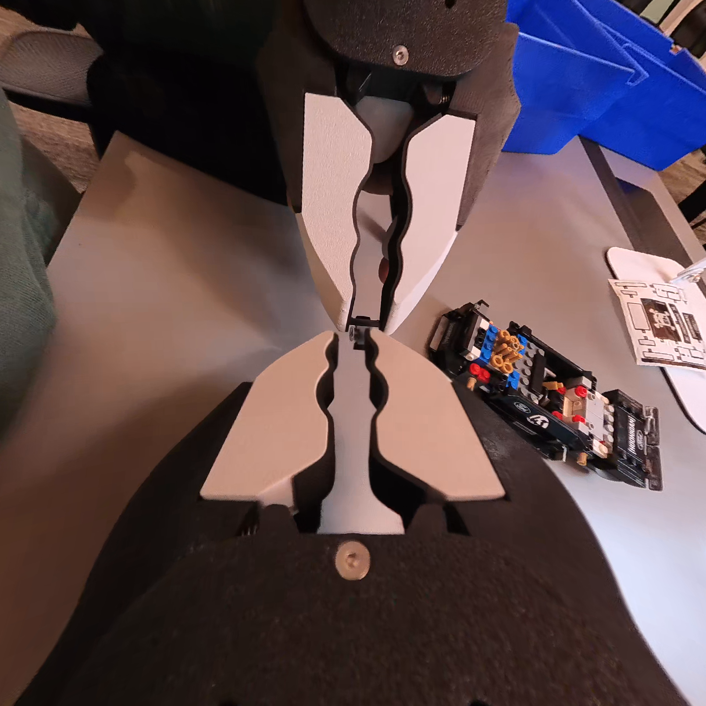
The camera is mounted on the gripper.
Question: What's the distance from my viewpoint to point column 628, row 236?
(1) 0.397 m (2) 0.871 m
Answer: 1

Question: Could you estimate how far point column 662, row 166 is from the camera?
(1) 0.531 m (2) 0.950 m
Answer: 1

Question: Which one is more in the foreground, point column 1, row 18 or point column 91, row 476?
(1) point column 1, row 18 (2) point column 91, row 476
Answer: 2

